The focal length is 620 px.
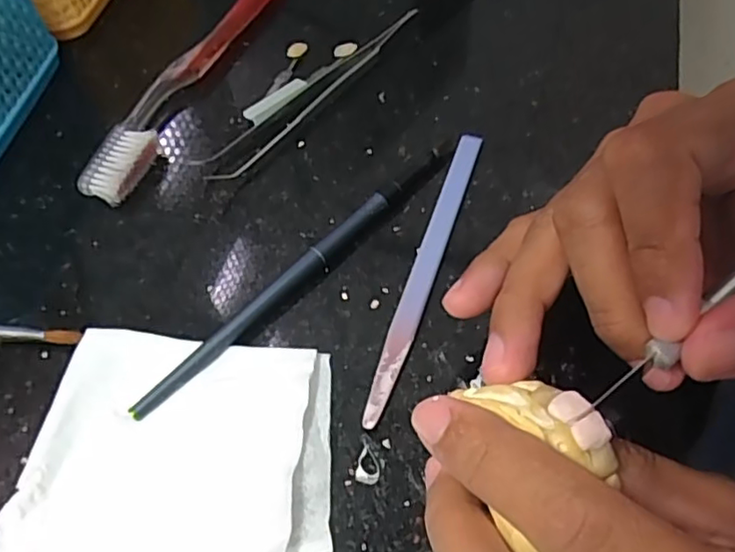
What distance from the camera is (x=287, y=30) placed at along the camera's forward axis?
0.327 m

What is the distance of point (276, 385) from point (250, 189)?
0.309ft

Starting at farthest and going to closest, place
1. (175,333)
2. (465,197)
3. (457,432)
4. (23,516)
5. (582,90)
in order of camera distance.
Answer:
1. (582,90)
2. (465,197)
3. (175,333)
4. (23,516)
5. (457,432)

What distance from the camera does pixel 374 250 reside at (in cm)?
24.5

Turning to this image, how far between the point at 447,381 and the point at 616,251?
0.084 m

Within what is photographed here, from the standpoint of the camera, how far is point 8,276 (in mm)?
247

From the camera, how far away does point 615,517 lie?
0.113 m

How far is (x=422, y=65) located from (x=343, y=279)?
129mm

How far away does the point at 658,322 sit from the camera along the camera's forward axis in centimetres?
14.4

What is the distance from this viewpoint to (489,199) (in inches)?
10.06

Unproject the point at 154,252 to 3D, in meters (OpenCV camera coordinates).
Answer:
(-0.083, -0.009, 0.249)

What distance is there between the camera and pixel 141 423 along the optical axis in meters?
0.208

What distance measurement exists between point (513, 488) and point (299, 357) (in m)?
0.105

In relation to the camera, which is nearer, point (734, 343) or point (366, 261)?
point (734, 343)

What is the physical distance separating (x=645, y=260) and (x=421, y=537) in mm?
106

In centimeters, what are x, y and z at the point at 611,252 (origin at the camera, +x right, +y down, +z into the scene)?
(6.1, -0.6, 15.0)

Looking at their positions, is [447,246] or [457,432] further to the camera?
[447,246]

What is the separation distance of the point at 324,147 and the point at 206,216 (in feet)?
0.195

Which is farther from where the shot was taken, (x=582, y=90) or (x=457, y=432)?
(x=582, y=90)

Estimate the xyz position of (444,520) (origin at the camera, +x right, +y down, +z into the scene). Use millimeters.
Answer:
(18, 57, 143)

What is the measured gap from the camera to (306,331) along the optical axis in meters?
0.227

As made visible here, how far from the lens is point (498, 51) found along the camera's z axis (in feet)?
1.005

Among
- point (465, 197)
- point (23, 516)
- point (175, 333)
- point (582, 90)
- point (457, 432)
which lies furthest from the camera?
point (582, 90)
